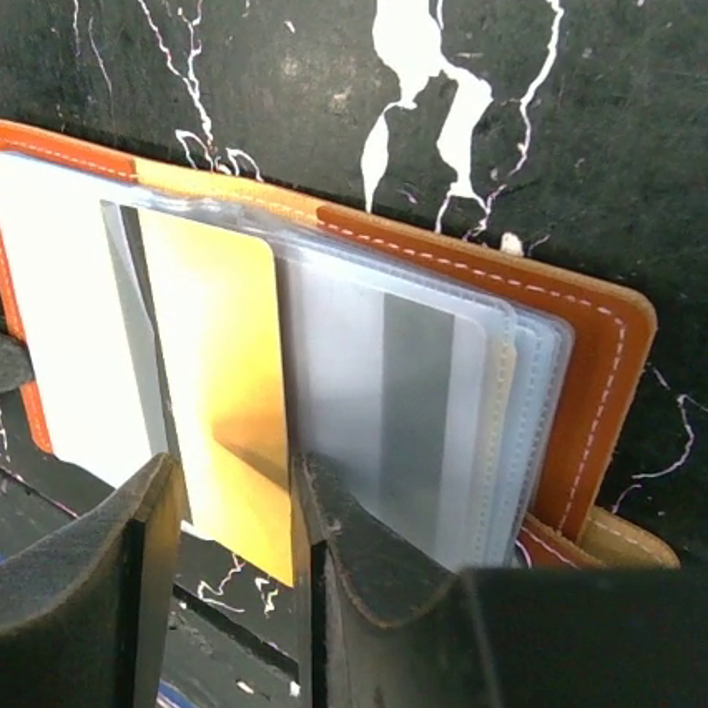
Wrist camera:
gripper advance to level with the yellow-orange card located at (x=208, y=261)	2.4 centimetres
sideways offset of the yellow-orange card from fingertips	left 0.4 centimetres
